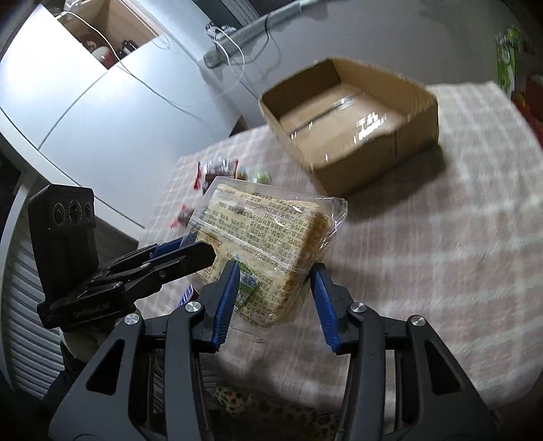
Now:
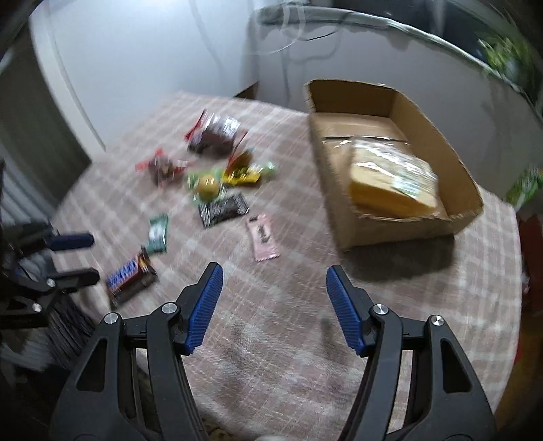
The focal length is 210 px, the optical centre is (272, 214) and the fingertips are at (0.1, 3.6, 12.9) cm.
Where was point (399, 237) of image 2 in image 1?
[370, 171]
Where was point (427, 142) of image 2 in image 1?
[372, 81]
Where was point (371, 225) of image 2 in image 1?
[329, 174]
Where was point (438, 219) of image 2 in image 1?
[382, 134]
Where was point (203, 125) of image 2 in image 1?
[202, 172]
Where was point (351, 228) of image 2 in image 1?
[320, 185]
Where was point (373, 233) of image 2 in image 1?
[340, 179]
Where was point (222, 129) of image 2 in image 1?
[216, 168]
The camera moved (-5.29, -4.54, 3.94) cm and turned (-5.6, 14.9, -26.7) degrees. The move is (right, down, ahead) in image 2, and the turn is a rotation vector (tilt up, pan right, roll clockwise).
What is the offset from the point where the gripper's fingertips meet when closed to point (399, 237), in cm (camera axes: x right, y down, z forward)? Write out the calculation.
In image 1: (370, 171)
Lens distortion: too large to triangulate
Depth by eye ≈ 16.1 cm
Right of the camera ≈ 11.3 cm
Down from the camera ≈ 2.1 cm
Offset = (right, down, depth) − fingertips = (11.3, 2.1, 16.1) − (0.1, 3.6, 12.9) = (11.2, -1.5, 3.2) cm
If I closed now, would that point be between the fingertips? no
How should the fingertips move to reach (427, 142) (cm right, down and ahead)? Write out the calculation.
In image 1: (372, 81)
Lens distortion: too large to triangulate
Depth by eye ≈ 21.9 cm
Right of the camera ≈ 21.5 cm
Down from the camera ≈ -9.9 cm
Offset = (right, down, depth) − fingertips = (21.5, -9.9, 21.9) − (0.1, 3.6, 12.9) = (21.4, -13.5, 9.0) cm
If I closed now, would that point be between the fingertips? no
